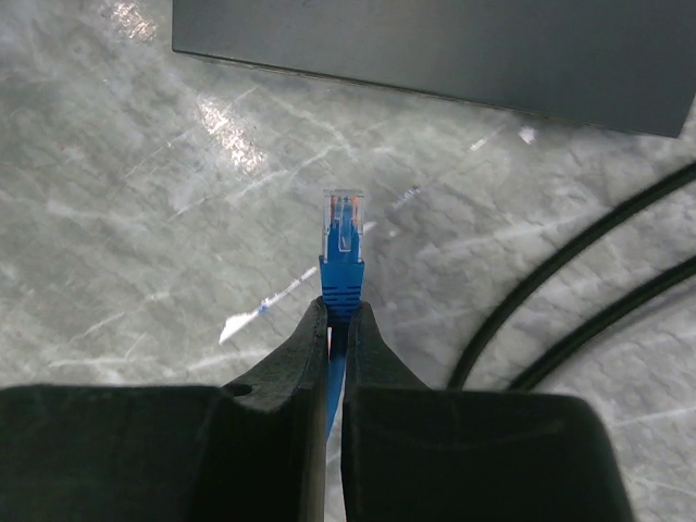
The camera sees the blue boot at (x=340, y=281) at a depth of 5.1 inches.
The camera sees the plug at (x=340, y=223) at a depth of 4.9 inches.
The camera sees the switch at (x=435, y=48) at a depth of 4.7 inches.
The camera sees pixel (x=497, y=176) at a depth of 6.4 inches.
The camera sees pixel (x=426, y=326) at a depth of 7.2 inches.
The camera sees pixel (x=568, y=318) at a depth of 7.0 inches.
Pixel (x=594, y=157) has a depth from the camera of 6.2 inches.
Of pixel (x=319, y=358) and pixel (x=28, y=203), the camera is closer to pixel (x=319, y=358).
